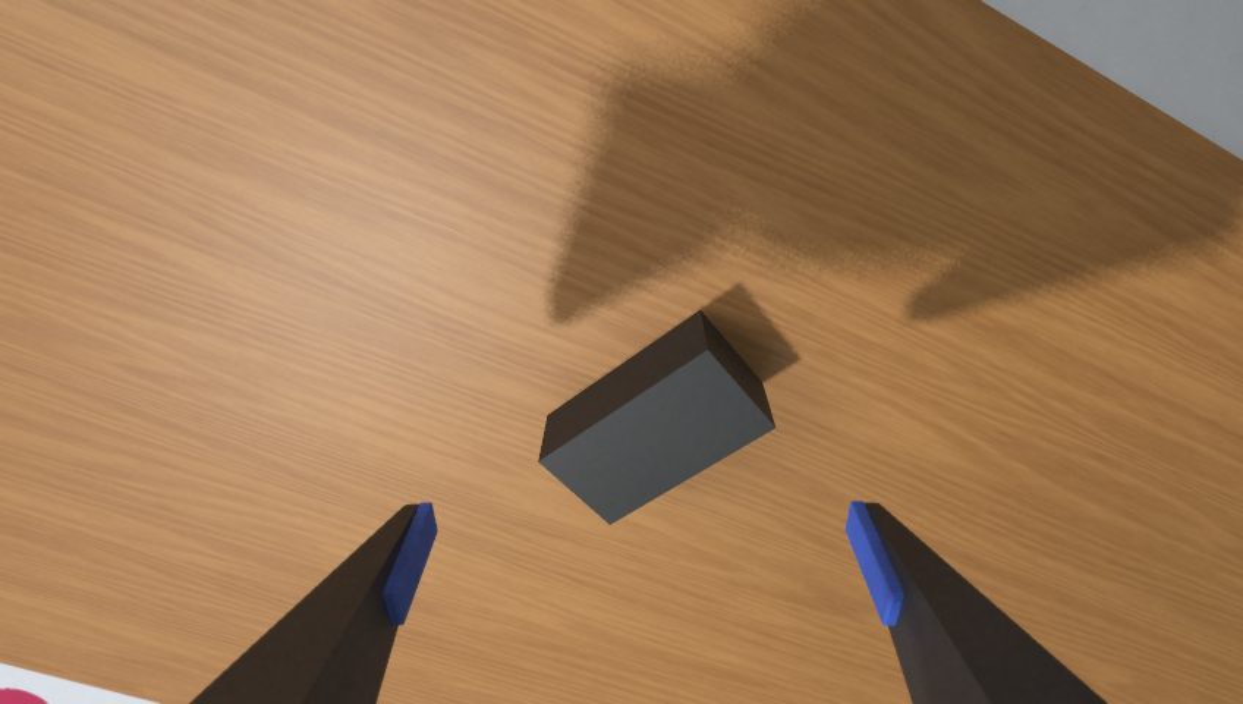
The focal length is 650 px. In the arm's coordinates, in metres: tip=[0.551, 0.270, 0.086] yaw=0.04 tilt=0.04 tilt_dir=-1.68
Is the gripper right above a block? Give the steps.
Block: pixel (655, 420)
Going straight down, the gripper lands at: (639, 420)
Gap right in the picture ≈ 0.004 m
Gap up in the picture ≈ 0.000 m
Picture right, in the arm's axes = (cos(yaw), sin(yaw)) = (cos(0.04), sin(0.04)) = (0.999, 0.040)
Picture up, in the arm's axes = (-sin(yaw), cos(yaw)) = (-0.040, 0.999)
Move = gap right × picture right + gap up × picture up = 0.004 × (0.999, 0.040) + 0.000 × (-0.040, 0.999) = (0.004, 0.000) m
Goal = tip + move = (0.551, 0.270) + (0.004, 0.000) = (0.555, 0.270) m
Distance to move = √(0.004² + 0.000²) = 0.004 m
Lined up (within 0.02 m)? 0.004 < 0.02, so yes
